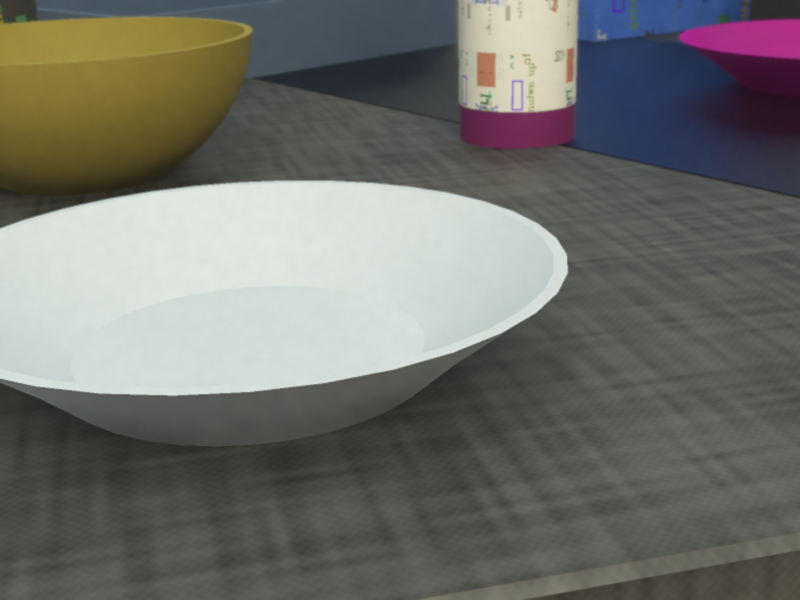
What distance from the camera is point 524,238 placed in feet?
0.893

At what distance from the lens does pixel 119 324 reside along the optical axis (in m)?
0.278

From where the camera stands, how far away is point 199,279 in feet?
0.988

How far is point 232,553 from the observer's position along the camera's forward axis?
0.616 feet

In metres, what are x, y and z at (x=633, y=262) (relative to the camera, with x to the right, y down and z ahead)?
(0.067, -0.011, 0.325)

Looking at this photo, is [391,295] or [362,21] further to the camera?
[362,21]

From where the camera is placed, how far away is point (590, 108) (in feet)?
1.778

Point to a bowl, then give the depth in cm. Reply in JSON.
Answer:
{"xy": [112, 99], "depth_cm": 37.3}

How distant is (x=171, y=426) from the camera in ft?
0.697

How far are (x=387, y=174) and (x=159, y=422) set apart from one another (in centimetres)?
23.6

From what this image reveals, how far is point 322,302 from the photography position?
0.289 m

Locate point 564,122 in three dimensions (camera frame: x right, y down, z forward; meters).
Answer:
(0.068, -0.074, 0.469)

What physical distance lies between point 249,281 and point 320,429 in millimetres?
87

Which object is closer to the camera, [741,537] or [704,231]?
[741,537]

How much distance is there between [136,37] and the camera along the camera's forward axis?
487 mm

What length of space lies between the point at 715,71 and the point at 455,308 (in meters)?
0.421

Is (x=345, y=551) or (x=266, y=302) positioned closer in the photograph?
(x=345, y=551)

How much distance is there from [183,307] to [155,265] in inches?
0.78
